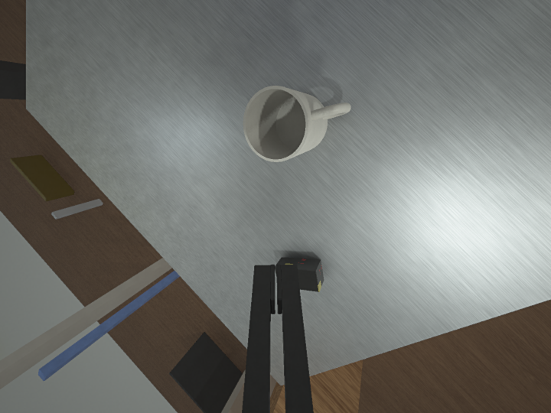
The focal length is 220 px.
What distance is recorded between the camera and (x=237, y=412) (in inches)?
59.51

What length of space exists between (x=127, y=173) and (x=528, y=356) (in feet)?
6.24

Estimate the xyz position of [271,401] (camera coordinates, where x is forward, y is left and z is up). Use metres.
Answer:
(1.047, 0.020, -0.907)

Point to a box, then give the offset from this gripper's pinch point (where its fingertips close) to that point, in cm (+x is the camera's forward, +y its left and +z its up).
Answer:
(306, 272), offset (24.3, -5.0, -7.2)

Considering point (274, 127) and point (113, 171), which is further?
point (113, 171)

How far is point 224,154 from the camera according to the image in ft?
1.29

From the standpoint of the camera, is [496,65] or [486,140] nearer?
[496,65]

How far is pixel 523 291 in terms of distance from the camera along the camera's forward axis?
277mm

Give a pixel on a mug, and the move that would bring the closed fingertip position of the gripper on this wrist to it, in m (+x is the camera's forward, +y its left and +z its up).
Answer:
(285, 122), offset (0.205, -0.015, 0.156)

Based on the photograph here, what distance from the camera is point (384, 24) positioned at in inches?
9.73

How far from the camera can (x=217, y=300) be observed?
21.37 inches

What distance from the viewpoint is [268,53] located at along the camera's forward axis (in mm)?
306

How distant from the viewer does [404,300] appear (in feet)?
1.14

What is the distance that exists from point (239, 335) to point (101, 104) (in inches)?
23.98

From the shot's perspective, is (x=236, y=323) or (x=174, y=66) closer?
(x=174, y=66)

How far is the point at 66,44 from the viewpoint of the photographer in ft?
1.52

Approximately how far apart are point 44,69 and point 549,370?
226.2 centimetres

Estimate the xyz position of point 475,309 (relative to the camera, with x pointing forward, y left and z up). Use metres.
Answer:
(0.307, -0.273, -0.141)

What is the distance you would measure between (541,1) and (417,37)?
0.09m
